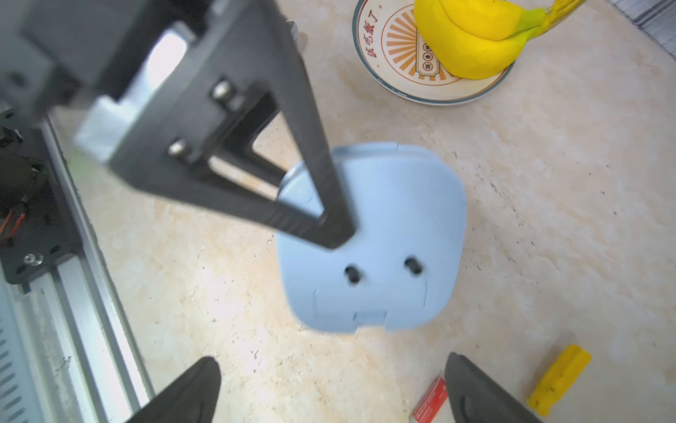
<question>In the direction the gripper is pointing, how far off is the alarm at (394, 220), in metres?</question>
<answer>0.027 metres</answer>
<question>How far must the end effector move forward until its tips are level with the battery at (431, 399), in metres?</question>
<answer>0.060 metres</answer>
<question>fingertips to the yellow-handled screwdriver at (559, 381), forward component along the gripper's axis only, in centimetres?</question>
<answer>6.7 centimetres</answer>
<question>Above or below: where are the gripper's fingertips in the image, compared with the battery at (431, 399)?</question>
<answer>above</answer>
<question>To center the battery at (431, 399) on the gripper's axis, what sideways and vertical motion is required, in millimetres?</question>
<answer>right 85 millimetres, down 134 millimetres</answer>
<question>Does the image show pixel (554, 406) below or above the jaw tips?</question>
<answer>below</answer>
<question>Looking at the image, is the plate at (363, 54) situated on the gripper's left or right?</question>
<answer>right</answer>
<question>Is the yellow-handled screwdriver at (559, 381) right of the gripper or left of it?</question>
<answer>right</answer>
